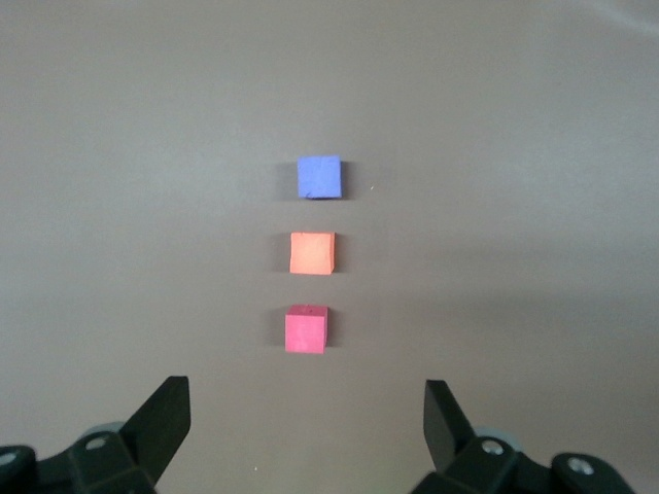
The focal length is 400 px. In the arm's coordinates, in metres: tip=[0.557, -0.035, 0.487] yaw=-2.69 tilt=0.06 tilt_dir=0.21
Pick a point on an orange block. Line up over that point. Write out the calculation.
Orange block: at (311, 253)
Spot straight below the gripper: (345, 267)
Gap right in the image ≈ -0.048 m
Gap up in the image ≈ 0.028 m
Image right, in the arm's axes = (cos(yaw), sin(yaw)) = (cos(-2.69), sin(-2.69)) = (-0.900, -0.436)
Image up, in the arm's axes = (-sin(yaw), cos(yaw)) = (0.436, -0.900)
Move = gap right × image right + gap up × image up = -0.048 × (-0.900, -0.436) + 0.028 × (0.436, -0.900) = (0.055, -0.004) m
New position = tip + move = (0.557, -0.035) + (0.055, -0.004) = (0.612, -0.039) m
Distance to move = √(0.055² + (-0.004)²) = 0.055 m
Lined up already (within 0.02 m)? 0.055 ≥ 0.02, so no
